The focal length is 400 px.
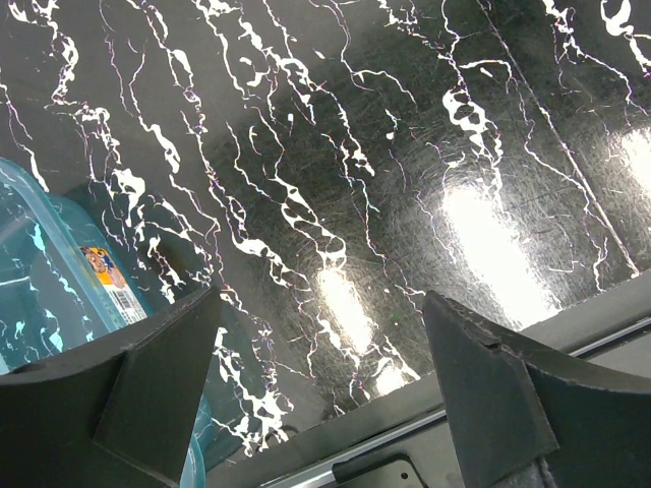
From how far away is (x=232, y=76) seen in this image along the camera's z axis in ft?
1.192

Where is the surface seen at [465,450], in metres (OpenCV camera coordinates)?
(0.038, 0.056, 0.108)

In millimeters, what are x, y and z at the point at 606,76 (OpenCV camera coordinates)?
(216, -132, 303)

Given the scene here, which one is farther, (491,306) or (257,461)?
(257,461)

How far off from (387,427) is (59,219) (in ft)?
1.087

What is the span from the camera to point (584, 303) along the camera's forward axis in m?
0.316

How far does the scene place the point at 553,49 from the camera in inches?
12.17

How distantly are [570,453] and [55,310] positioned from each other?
1.585ft

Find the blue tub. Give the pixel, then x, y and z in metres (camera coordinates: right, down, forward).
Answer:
(51, 276), at (-0.292, 0.030, 0.415)

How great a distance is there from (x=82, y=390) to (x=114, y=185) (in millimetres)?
381

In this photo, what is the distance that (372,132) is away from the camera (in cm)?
34.1

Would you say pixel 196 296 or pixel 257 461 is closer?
pixel 196 296

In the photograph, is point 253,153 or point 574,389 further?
point 253,153

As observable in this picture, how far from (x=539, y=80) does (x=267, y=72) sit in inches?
9.02

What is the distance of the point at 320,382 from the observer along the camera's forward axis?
364 millimetres

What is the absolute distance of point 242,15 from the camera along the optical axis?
1.174ft

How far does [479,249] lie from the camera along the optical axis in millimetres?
329

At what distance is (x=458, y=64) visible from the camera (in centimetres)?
32.4
